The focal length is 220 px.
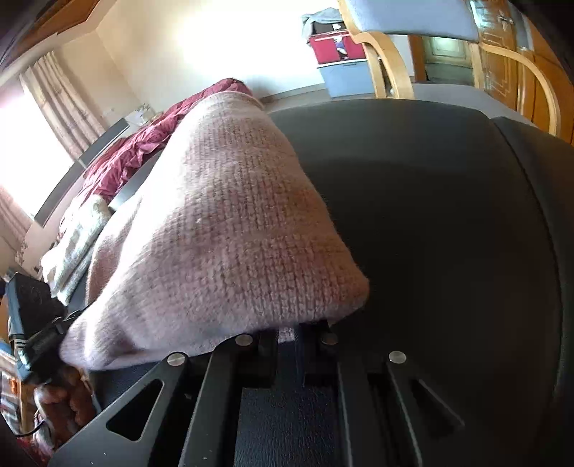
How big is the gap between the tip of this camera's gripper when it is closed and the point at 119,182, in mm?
1115

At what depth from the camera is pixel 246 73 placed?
2.03 m

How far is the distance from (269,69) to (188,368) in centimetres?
273.9

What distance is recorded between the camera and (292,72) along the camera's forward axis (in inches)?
75.79

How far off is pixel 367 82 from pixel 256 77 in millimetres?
1313

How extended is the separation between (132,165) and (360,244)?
1.17 metres

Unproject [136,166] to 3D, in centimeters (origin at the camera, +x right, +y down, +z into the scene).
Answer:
(-74.6, -37.6, 89.4)

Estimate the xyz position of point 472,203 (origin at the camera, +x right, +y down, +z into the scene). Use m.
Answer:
(0.144, -0.029, 0.121)

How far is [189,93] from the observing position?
7.646 ft

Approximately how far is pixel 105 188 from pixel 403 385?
118.2cm

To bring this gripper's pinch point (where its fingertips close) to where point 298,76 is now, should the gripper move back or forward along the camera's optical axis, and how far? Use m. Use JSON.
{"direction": "forward", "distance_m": 1.832}

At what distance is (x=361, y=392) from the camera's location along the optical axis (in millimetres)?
47

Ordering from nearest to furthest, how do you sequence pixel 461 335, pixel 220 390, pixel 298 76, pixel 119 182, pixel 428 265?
pixel 220 390
pixel 461 335
pixel 428 265
pixel 119 182
pixel 298 76

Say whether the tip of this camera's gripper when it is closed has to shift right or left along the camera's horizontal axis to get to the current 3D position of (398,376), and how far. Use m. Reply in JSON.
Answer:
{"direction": "right", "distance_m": 0.035}

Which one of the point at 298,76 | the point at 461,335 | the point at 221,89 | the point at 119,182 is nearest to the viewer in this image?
the point at 461,335

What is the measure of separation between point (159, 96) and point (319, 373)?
3673 millimetres

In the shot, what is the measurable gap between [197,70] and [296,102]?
1.46 m

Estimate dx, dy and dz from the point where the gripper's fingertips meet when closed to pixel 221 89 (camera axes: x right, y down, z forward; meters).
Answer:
(-0.491, -1.232, 1.275)

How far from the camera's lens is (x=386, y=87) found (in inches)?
21.91

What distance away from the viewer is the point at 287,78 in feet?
6.57

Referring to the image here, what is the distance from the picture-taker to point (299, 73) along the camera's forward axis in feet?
6.31

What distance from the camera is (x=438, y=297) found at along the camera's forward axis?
9.9cm

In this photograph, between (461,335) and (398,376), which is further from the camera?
(461,335)

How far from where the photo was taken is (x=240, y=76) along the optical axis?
2.08 metres

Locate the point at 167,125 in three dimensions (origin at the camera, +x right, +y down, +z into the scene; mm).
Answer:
(-681, -676, 1041)

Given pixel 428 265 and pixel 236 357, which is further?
pixel 428 265

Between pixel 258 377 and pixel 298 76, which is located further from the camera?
pixel 298 76
